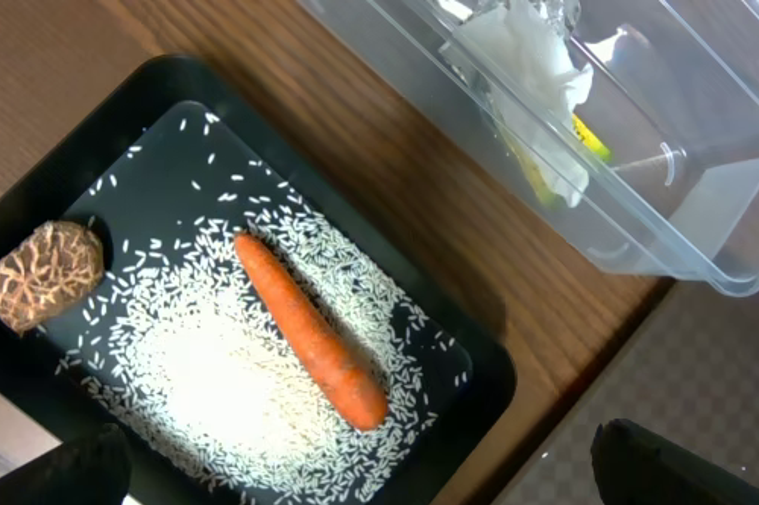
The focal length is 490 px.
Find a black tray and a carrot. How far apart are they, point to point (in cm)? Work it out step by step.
Black tray: at (11, 361), depth ≈ 26.5 cm
Carrot: at (351, 388), depth ≈ 27.8 cm
Offset in the image plane ≈ 18.5 cm
Depth offset = 27.8 - 26.5 = 1.3 cm
Distance = sqrt(offset in the image plane^2 + depth offset^2) = sqrt(18.5^2 + 1.3^2) = 18.5 cm
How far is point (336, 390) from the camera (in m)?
0.279
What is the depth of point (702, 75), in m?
0.301
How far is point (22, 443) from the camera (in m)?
0.272
